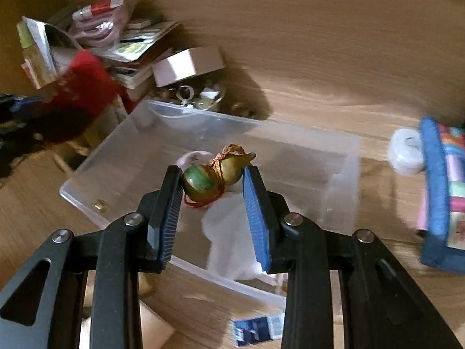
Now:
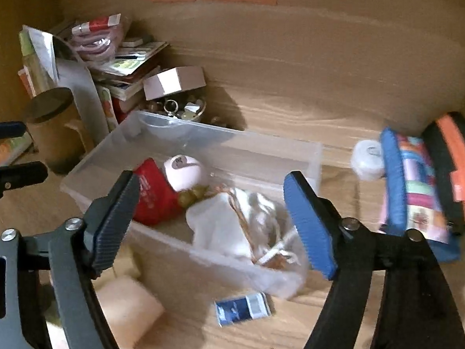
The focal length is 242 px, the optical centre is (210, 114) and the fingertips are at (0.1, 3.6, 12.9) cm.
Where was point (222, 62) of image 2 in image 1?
[241, 40]
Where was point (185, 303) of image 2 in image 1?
[200, 321]
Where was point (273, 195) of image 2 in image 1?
[305, 194]
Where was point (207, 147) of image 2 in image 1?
[226, 138]
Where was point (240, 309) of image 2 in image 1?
[260, 330]
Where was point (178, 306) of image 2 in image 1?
[192, 325]
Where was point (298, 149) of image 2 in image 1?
[330, 139]
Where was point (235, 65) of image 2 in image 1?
[256, 43]
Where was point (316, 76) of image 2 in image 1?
[348, 55]
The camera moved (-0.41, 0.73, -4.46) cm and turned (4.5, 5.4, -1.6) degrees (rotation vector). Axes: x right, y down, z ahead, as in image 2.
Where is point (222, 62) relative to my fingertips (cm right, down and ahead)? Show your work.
In image 1: (241, 40)
Lens distortion: small
Corrected for the turn = (241, 40) rotated by (-4.5, -5.4, 1.6) degrees = (219, 61)
Parallax in x = 219 - 222 = -3 px, too small to triangulate
Estimated depth ≈ 36.9 cm
Right of the camera ≈ 1.8 cm
Down from the camera ≈ -8.1 cm
Offset = (right, down, depth) - fingertips = (1.8, -8.1, 36.9) - (0.1, 3.6, 12.9) = (1.7, -11.7, 24.0) cm
Is that point where the fingertips would close? no
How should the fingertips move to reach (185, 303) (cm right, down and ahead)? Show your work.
In image 1: (200, 321)
Lens distortion: too large to triangulate
Estimated depth ≈ 18.3 cm
Right of the camera ≈ -2.4 cm
Down from the camera ≈ 18.4 cm
Offset = (right, down, depth) - fingertips = (-2.4, 18.4, 18.3) - (0.1, 3.6, 12.9) = (-2.5, 14.8, 5.4) cm
Is that point where the fingertips would close? no
